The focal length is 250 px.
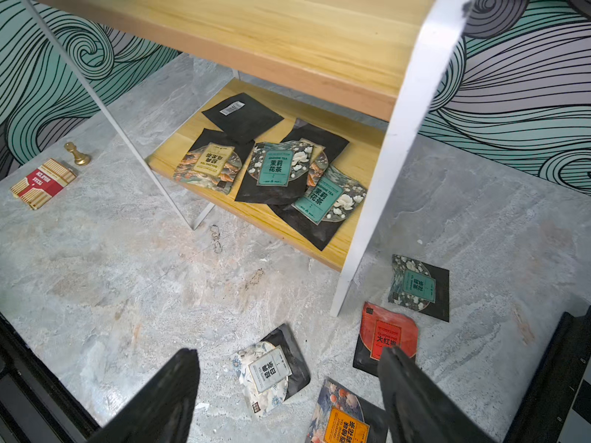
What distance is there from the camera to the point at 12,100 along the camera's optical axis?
0.503 meters

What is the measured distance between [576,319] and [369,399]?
306 mm

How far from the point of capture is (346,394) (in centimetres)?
33.2

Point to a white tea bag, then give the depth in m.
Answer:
(269,370), 0.342 m

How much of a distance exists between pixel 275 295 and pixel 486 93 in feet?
1.722

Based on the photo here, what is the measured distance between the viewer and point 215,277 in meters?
0.406

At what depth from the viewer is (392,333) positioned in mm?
363

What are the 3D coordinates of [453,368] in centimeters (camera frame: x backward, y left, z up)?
(-34.8, -21.1, -18.5)

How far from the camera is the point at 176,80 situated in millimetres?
671

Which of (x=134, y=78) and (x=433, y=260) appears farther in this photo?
(x=134, y=78)

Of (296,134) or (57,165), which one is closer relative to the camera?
(296,134)

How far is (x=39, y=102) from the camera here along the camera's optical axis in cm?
54.3

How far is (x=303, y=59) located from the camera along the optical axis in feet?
0.372

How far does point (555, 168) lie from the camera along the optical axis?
0.508 metres

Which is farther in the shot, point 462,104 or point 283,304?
point 462,104

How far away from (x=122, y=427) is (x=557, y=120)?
68.5 cm

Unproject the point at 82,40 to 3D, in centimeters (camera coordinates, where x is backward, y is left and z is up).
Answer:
(-56.8, 51.5, 40.5)

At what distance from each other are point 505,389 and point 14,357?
677mm
